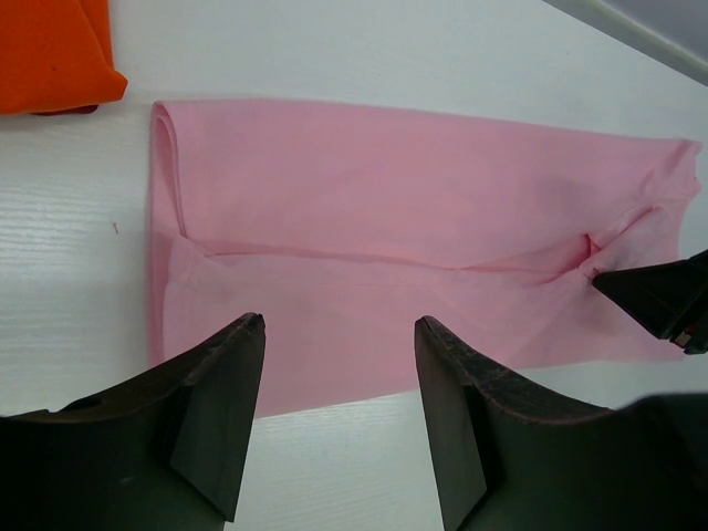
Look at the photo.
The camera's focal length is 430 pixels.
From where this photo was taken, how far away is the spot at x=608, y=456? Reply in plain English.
The camera is 1.6 inches from the spot at x=608, y=456.

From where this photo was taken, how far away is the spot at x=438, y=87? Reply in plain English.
The camera is 13.4 inches from the spot at x=438, y=87.

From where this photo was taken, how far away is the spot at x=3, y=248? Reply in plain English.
The camera is 8.7 inches from the spot at x=3, y=248.

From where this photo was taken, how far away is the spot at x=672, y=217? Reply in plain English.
The camera is 20.0 inches from the spot at x=672, y=217.

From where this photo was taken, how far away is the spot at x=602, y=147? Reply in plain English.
The camera is 17.3 inches from the spot at x=602, y=147.

